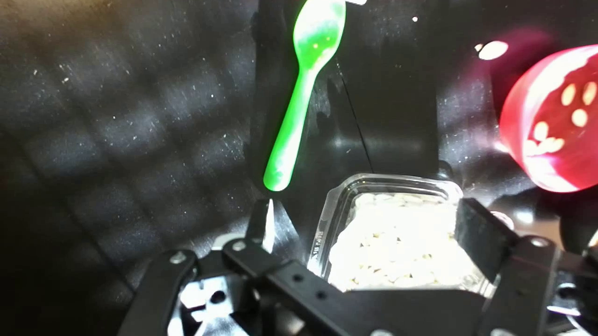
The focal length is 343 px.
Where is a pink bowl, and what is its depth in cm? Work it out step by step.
Position in the image: (519, 116)
Endpoints: (548, 56), (548, 190)
Size in pixels = 190 - 56 = 134 px
Actual size ≈ 10.9 cm
Distance = focal length · actual size / size in pixels = 343 · 10.9 / 134 = 27.9 cm
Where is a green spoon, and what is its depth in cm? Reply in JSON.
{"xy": [294, 116], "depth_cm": 26.1}
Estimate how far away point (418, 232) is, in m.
0.285
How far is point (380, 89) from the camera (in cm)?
27.1
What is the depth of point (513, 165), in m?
0.326
